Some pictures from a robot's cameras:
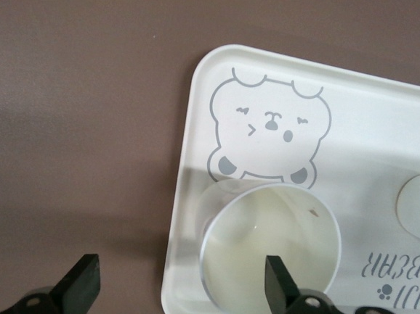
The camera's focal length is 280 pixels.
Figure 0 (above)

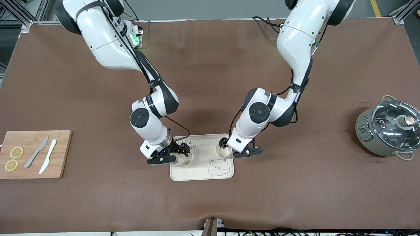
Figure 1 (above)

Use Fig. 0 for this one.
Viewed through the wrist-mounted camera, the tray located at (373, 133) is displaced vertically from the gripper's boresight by 8.2 centimetres up.
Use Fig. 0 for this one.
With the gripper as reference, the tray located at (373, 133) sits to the right.
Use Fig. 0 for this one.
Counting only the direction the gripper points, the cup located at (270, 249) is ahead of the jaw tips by 4.8 centimetres.
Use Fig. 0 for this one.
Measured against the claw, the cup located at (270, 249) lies right.
